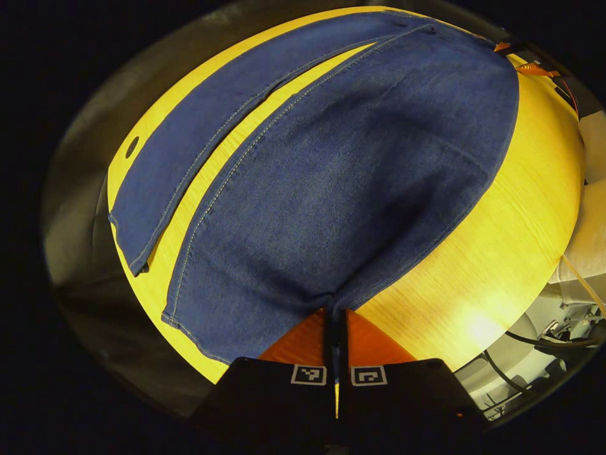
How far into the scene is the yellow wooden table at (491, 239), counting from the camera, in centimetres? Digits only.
8.4

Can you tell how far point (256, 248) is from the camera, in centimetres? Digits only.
13.4

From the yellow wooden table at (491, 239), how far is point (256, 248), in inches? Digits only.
6.1

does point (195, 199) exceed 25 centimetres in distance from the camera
No.

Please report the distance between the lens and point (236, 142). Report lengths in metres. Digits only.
0.159

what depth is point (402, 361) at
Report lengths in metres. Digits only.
0.060

